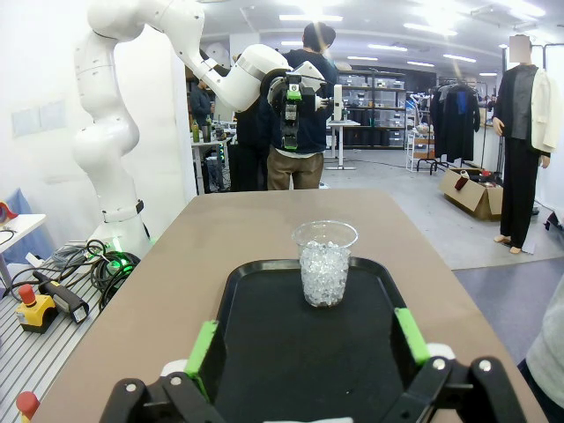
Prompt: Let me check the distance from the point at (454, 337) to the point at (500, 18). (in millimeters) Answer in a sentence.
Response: The point at (500, 18) lies at a distance from the point at (454, 337) of about 4981 mm.

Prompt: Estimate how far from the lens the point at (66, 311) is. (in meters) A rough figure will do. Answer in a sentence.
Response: The point at (66, 311) lies at roughly 0.59 m from the camera.

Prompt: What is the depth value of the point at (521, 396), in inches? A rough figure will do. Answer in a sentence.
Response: The point at (521, 396) is at a depth of 9 in.

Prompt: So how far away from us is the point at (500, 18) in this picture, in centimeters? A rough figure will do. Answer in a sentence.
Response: Measured from the camera, the point at (500, 18) is 304 cm away.

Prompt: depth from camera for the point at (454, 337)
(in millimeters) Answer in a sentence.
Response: The point at (454, 337) lies at roughly 341 mm from the camera.

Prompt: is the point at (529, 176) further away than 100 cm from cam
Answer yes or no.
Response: Yes

